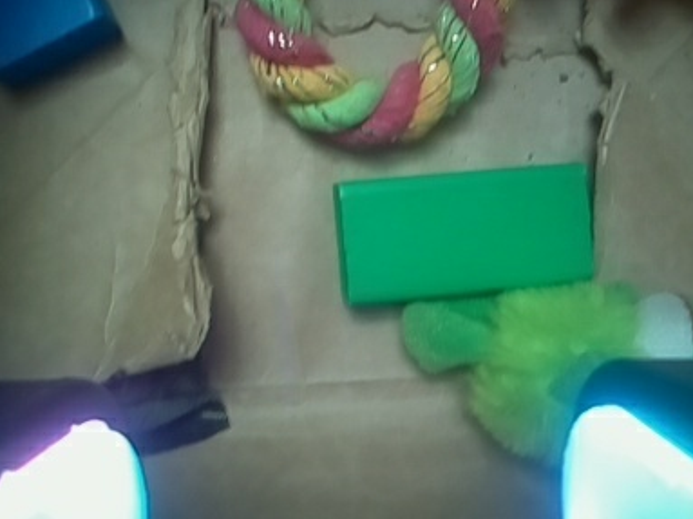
Input: Between pixel (621,9) and pixel (75,24), which is at greater depth?
Output: Pixel (621,9)
Input: What's the distance from my viewpoint to pixel (294,134)?
Output: About 15.0 centimetres
Input: How far away does pixel (84,160) sit from the point where this was shot?
Output: About 14.3 centimetres
Input: For this image, determine the depth of pixel (502,71).
Output: About 15.6 centimetres
Input: What distance separates pixel (71,96) from the camera?
Output: About 14.3 centimetres
Input: Give me the direct distance from pixel (621,9) to pixel (502,71).
Output: About 3.7 centimetres
Input: Pixel (641,38) is less than 30 centimetres from camera, true? Answer yes or no.
Output: Yes
